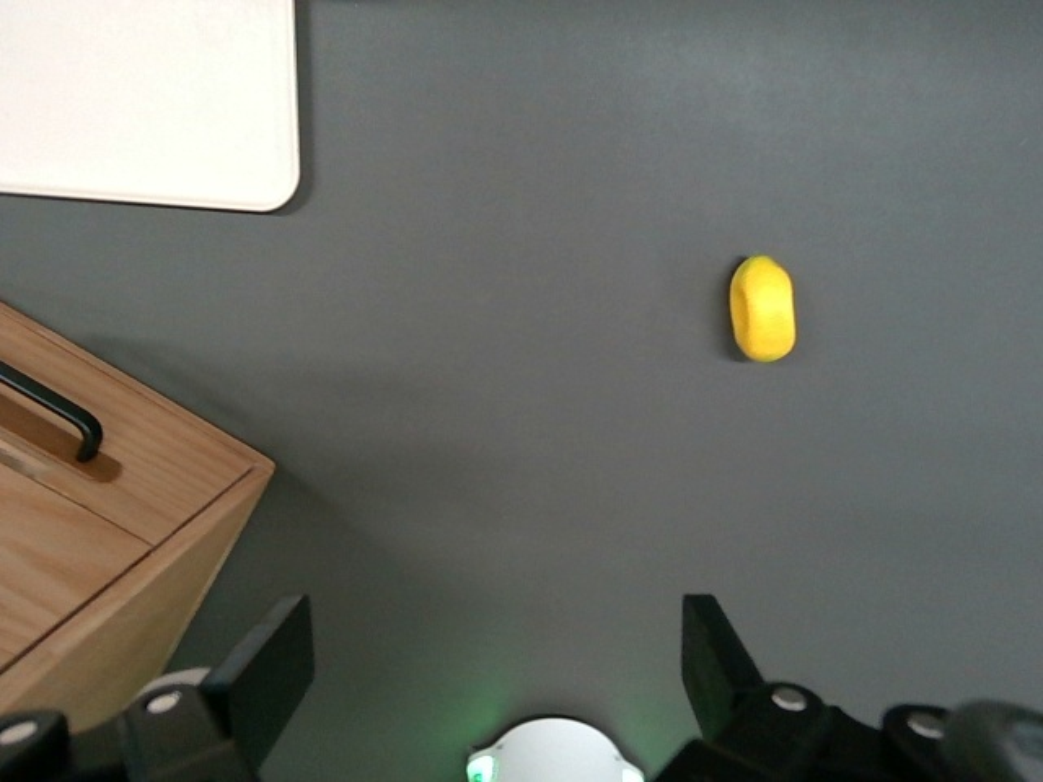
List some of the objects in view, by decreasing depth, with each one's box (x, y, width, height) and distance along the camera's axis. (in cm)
- white tray: [0, 0, 300, 212]; 49.3 cm
- yellow toy: [730, 256, 67, 106]; 48.0 cm
- wooden drawer cabinet: [0, 305, 274, 425]; 39.4 cm

